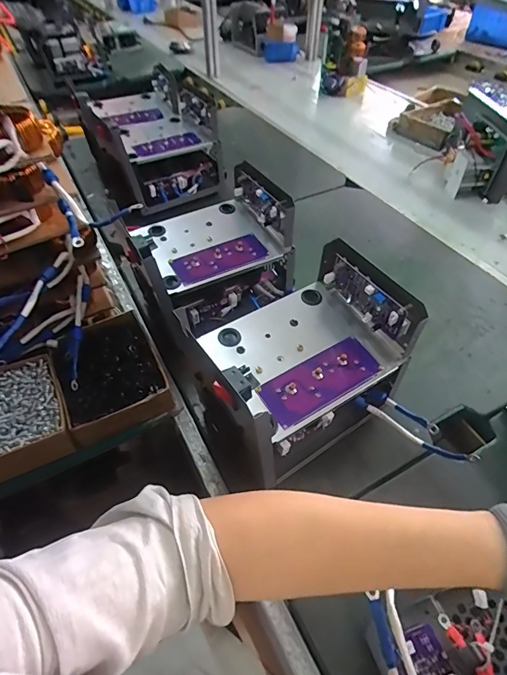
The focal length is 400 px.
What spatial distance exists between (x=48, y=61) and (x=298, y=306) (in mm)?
1796

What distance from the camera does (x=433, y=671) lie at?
0.337m

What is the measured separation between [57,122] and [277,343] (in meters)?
1.440

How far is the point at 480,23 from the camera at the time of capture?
5.715ft

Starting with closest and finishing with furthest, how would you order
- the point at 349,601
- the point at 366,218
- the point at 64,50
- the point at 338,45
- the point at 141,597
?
the point at 141,597 → the point at 349,601 → the point at 366,218 → the point at 338,45 → the point at 64,50

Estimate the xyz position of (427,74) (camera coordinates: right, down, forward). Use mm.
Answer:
(736, -1112, 1681)

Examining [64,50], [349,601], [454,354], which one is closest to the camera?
[349,601]

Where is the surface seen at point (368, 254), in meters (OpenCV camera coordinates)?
(0.217, -0.157, 0.751)

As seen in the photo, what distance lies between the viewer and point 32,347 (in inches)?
22.18

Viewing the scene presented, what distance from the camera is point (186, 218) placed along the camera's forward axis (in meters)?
0.628

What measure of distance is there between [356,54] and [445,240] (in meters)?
0.896

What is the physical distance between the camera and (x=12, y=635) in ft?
0.678

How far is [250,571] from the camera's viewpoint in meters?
0.276

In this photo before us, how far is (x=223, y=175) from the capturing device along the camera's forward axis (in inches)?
36.80

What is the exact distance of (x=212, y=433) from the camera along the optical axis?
535 mm

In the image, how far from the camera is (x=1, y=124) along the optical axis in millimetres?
429

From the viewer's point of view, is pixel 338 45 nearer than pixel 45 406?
No

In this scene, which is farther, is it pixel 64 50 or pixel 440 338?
pixel 64 50

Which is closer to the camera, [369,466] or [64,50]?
[369,466]

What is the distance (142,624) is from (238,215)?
0.534m

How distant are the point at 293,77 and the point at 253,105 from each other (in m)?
0.334

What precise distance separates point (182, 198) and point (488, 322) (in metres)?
0.661

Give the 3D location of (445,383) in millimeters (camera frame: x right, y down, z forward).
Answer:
(272, 65, 565)
